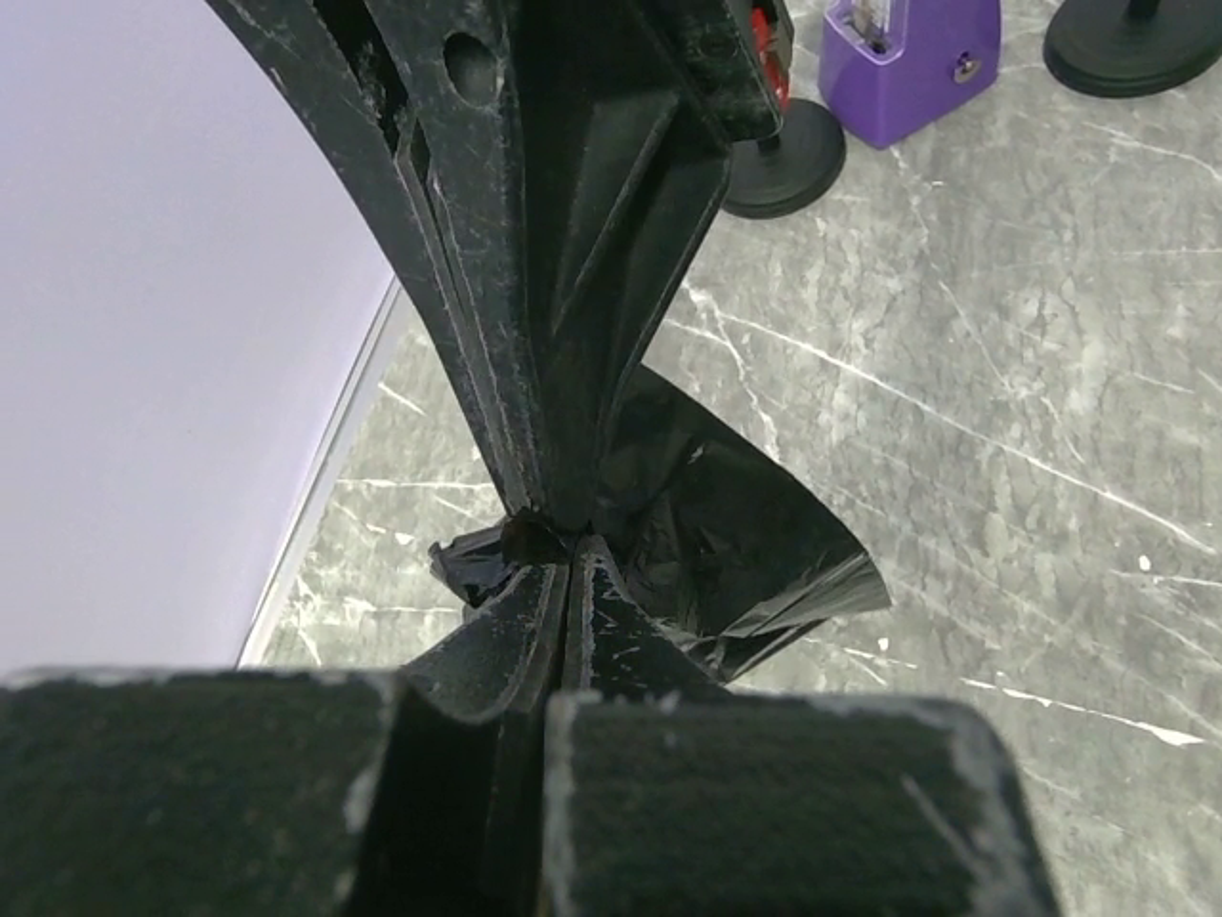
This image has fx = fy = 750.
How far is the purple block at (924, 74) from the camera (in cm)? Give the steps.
Actual size ≈ 12.6 cm
Opposite edges: (820, 74), (997, 74)
Size in pixels = 997 − 820 = 177 px
Distance from the camera = focal length × actual size ÷ size in pixels = 750 × 12.6 ÷ 177 = 53.4 cm
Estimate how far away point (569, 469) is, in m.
0.135
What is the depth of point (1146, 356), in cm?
43.8
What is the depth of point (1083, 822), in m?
0.367
